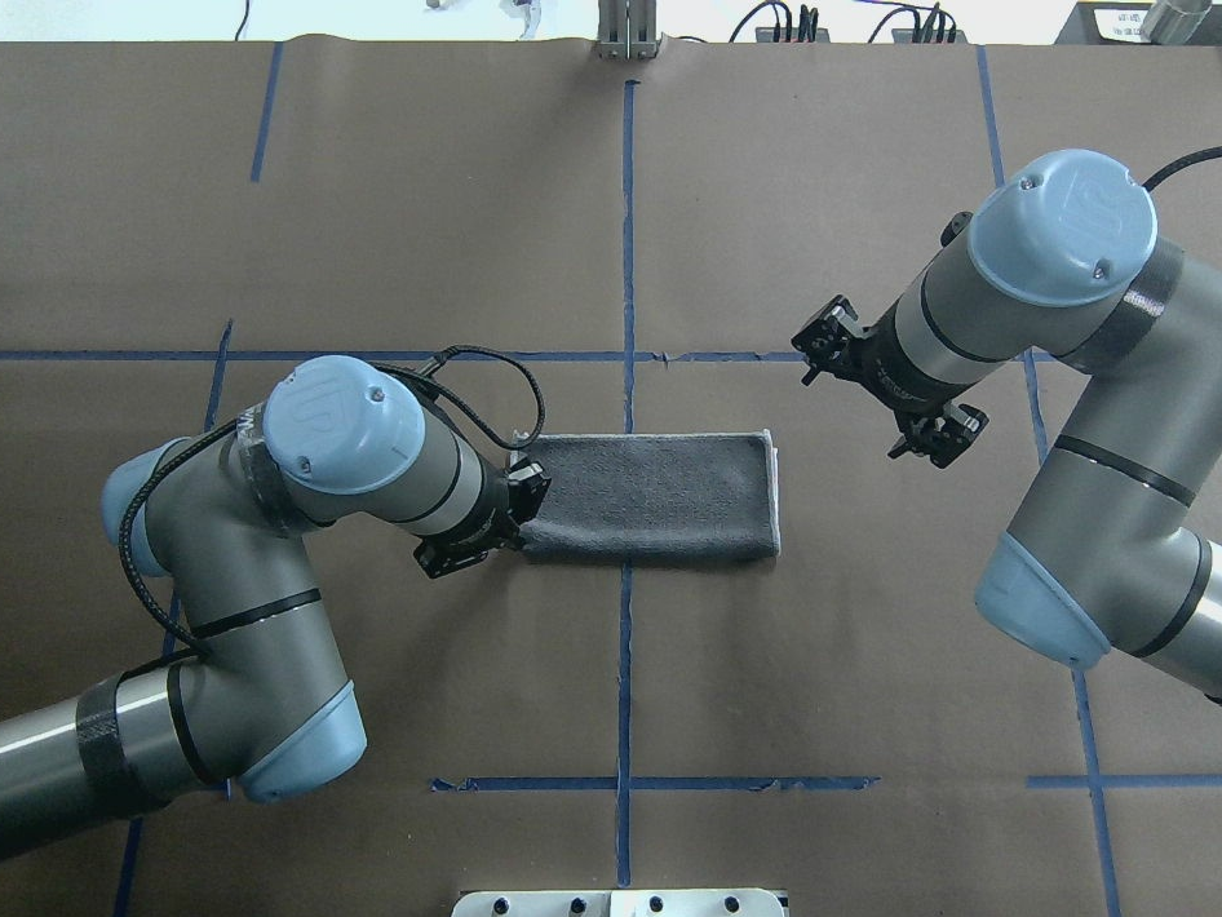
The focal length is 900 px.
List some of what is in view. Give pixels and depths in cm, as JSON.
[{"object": "aluminium frame post", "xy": [625, 29], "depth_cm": 99.2}]
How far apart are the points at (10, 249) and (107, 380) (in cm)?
19.7
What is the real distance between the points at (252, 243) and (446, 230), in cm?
20.0
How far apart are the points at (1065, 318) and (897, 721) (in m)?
0.429
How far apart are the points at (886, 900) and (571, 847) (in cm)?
25.8
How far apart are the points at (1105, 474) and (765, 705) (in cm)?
39.7
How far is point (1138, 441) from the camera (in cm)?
46.2
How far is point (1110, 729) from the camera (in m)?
0.773
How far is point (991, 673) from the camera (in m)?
0.791
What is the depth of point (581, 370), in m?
0.893
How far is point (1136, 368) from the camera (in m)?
0.466
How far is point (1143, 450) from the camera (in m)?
0.461
